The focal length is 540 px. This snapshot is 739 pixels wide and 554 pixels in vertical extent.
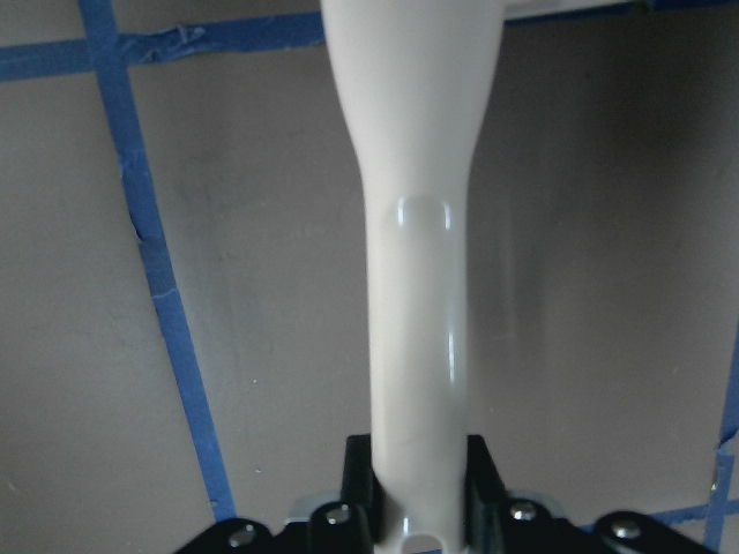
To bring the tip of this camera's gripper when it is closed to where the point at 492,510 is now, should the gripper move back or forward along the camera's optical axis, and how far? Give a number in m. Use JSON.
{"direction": "back", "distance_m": 0.043}

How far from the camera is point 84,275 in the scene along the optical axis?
196 mm

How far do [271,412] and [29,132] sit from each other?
5.31 inches

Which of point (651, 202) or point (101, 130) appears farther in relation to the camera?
point (651, 202)

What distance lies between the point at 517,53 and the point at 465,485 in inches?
5.47

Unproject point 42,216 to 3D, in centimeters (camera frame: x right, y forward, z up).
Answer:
(-11.5, 18.7, 2.2)

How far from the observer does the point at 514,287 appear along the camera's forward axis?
0.697ft

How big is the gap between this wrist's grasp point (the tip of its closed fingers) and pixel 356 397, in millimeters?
68

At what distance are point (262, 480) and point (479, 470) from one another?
0.132 meters

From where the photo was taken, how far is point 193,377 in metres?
0.214

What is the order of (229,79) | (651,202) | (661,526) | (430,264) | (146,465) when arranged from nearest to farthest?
(661,526)
(430,264)
(229,79)
(651,202)
(146,465)

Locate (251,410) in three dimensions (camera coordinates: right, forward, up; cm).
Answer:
(-5.0, 22.2, -5.4)

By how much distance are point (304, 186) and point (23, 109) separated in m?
0.094

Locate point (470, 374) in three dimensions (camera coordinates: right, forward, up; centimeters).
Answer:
(4.1, 22.5, -4.0)

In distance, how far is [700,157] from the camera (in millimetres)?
200

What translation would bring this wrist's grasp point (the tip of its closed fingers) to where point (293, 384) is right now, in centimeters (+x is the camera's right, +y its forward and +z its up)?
(-4.5, 5.9, 1.4)

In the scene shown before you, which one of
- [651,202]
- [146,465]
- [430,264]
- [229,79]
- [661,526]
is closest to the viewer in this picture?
[661,526]

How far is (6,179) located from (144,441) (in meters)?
0.114

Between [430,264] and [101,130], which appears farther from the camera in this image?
[101,130]

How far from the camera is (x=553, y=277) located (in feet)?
0.697

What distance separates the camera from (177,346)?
8.22 inches

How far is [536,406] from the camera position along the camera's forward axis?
0.234m

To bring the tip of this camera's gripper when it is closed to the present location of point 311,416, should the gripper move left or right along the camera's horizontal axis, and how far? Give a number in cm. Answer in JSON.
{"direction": "left", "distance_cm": 3.8}

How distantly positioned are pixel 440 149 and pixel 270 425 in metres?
0.147

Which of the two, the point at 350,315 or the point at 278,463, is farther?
the point at 278,463

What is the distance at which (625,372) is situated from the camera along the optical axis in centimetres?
23.2

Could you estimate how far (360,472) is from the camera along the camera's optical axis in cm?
13.4
